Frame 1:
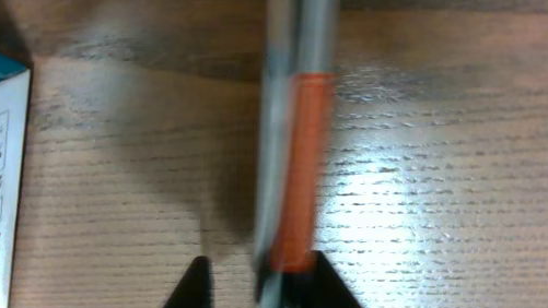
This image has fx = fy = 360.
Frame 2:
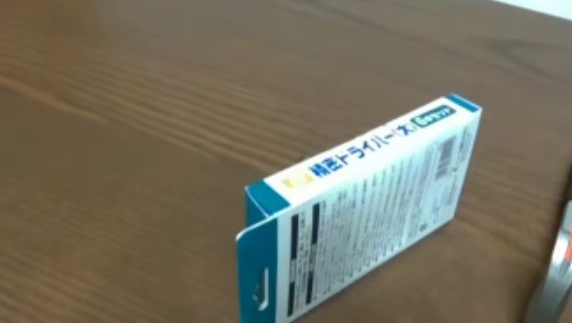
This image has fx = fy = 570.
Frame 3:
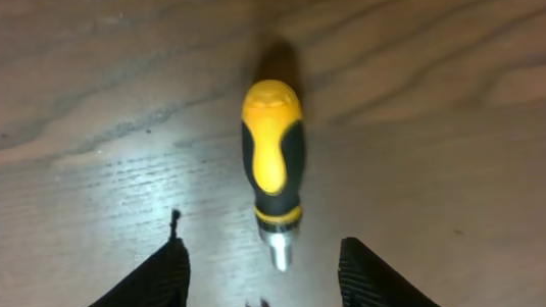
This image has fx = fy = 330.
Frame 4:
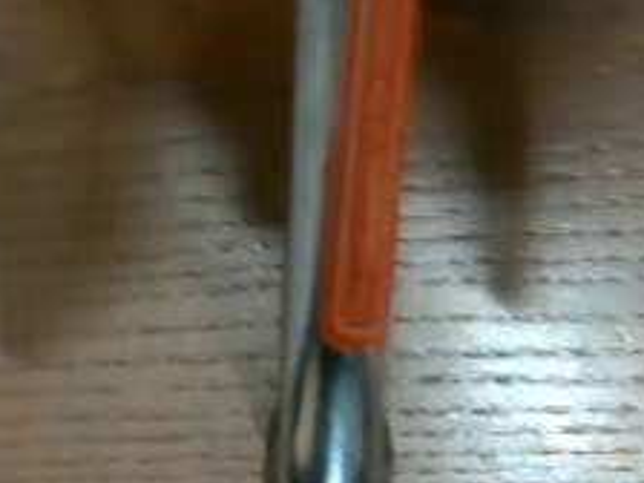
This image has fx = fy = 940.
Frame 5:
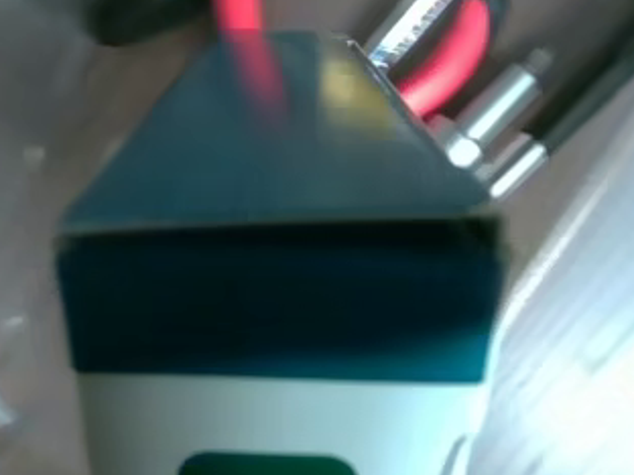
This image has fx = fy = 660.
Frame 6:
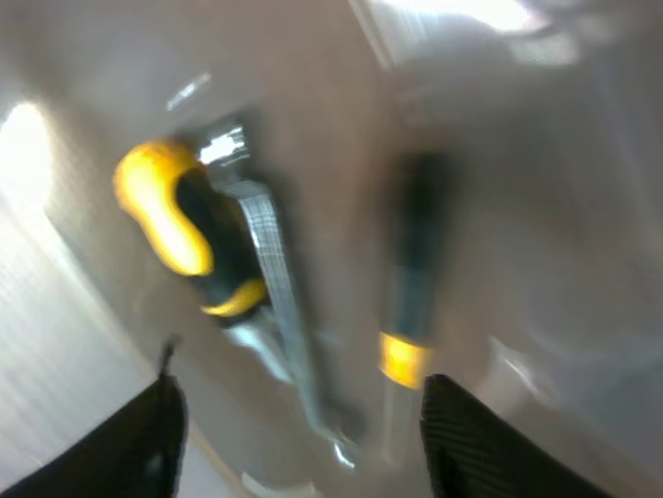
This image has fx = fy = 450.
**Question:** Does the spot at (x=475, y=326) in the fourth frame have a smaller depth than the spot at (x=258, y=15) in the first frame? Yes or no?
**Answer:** No

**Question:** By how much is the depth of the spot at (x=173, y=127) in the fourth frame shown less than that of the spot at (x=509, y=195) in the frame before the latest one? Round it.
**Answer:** 4 inches

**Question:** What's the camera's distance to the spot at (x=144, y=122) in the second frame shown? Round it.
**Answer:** 15 inches

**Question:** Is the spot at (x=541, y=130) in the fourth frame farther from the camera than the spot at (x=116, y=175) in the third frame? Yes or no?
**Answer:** No

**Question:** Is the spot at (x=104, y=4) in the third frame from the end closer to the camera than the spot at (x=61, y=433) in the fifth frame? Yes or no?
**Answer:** Yes

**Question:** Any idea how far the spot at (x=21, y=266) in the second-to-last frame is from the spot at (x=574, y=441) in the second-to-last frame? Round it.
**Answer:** 8 inches

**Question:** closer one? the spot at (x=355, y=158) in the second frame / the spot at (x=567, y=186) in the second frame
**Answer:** The spot at (x=355, y=158) in the second frame

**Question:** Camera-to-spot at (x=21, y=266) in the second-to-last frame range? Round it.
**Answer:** 9 inches

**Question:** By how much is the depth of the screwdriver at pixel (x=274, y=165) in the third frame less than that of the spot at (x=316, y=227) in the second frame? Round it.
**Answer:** 4 inches

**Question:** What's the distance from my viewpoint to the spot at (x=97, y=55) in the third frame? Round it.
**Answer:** 6 inches

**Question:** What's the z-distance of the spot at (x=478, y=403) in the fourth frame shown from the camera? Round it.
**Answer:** 5 inches

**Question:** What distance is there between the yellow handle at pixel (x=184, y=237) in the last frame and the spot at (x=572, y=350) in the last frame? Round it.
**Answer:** 8 inches

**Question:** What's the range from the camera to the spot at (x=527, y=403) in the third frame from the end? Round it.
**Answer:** 5 inches

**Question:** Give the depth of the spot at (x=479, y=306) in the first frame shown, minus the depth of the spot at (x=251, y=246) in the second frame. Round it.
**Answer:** -4 inches

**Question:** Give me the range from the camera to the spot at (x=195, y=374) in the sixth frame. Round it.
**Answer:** 8 inches

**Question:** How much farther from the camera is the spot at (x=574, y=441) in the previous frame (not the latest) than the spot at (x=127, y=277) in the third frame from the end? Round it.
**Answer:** 4 inches

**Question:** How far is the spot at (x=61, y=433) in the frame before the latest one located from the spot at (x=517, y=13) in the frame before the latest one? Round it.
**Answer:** 8 inches

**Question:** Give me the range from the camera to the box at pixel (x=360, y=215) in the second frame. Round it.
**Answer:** 10 inches

